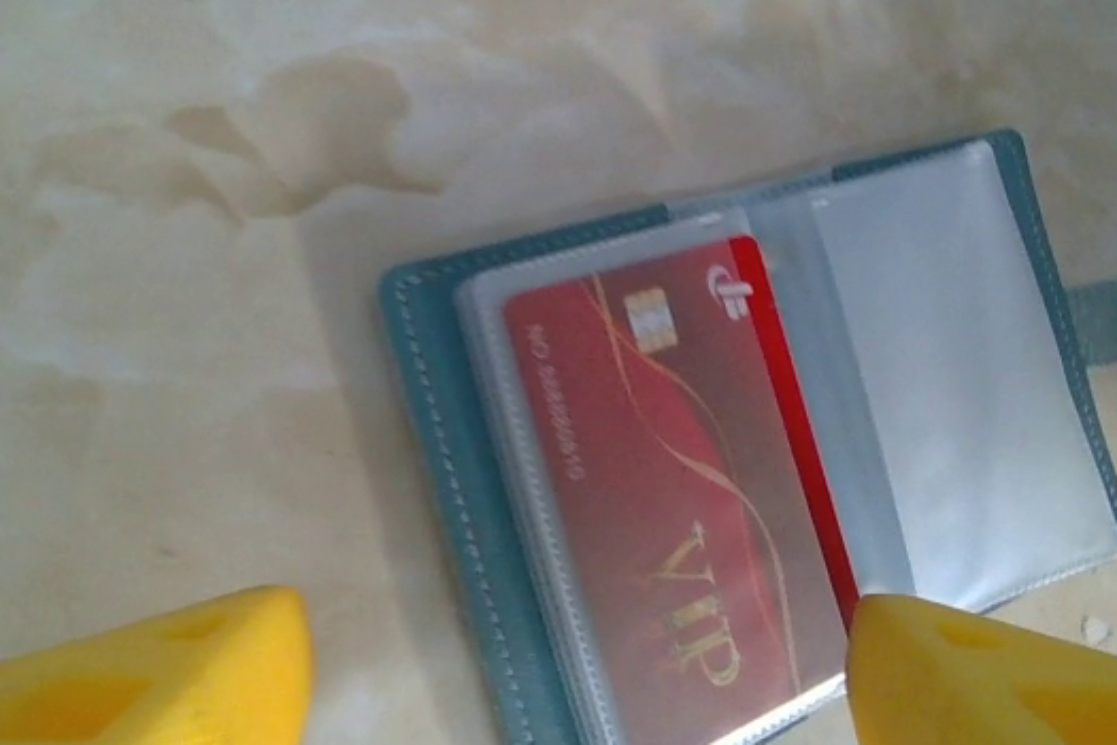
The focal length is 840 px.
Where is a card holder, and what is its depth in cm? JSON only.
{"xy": [424, 386], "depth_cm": 14.0}
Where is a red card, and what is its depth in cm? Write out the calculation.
Pixel: (641, 471)
Edge pixels: (628, 267), (753, 719)
Apparent size = √((753 - 628)² + (719 - 267)²) = 469 px
True size ≈ 8.4 cm
Distance from the camera = focal length · true size / apparent size = 840 · 8.4 / 469 = 15.0 cm
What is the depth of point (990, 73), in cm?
21.2
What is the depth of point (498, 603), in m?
0.14
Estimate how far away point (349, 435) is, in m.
0.14
